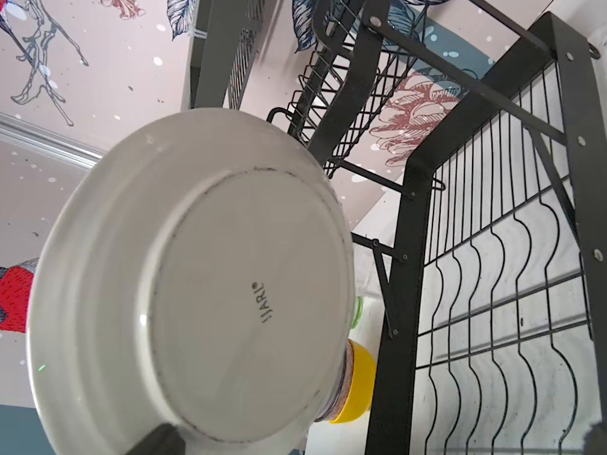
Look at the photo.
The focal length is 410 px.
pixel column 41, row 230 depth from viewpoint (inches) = 37
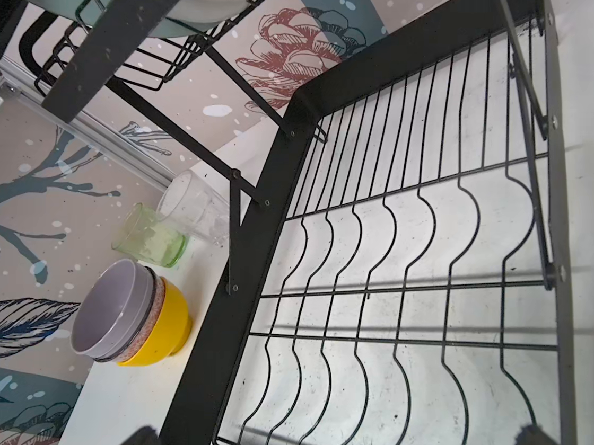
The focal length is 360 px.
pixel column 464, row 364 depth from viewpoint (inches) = 8
